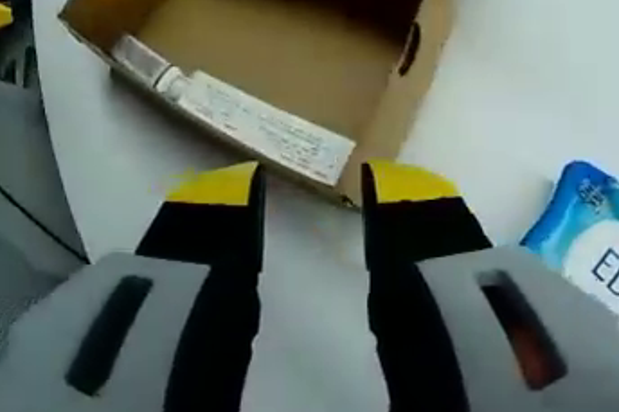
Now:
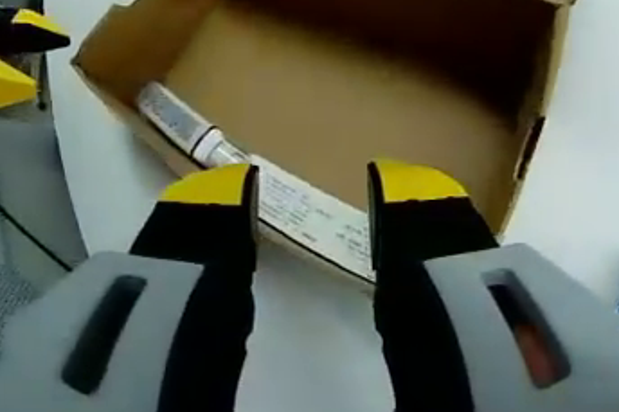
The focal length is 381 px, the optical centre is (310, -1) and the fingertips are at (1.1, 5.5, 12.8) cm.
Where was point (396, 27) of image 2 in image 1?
out of view
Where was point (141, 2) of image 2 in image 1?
out of view
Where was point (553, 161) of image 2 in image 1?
[460, 85]
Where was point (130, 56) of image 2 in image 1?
[108, 13]
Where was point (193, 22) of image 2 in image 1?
out of view
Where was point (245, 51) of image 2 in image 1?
[205, 8]
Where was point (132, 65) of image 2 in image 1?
[110, 21]
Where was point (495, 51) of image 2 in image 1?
out of view
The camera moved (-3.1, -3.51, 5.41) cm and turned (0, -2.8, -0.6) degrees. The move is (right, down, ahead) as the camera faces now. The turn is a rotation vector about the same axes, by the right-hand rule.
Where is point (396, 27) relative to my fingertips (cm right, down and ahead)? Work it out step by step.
In image 1: out of view, so can't triangulate
Estimated depth ≈ 25.0 cm
Right of the camera = (x - centre x) * depth / focal length = (396 - 310) * 25.0 / 381 = 5.6 cm
Down from the camera = (y - centre y) * depth / focal length = (27 - (-1)) * 25.0 / 381 = 1.8 cm
From the fingertips = (right, down, depth) - fingertips = (5.6, 1.8, 25.0) - (1.1, 5.5, 12.8) = (4.5, -3.7, 12.2) cm
Is that point where the fingertips would close? no
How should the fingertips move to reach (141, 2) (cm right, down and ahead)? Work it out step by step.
In image 1: out of view, so can't triangulate
Estimated depth ≈ 28.5 cm
Right of the camera ≈ -13.7 cm
Down from the camera ≈ 0.2 cm
From the fingertips = (right, down, depth) - fingertips = (-13.7, 0.2, 28.5) - (1.1, 5.5, 12.8) = (-14.8, -5.3, 15.7) cm
Is that point where the fingertips would close? no
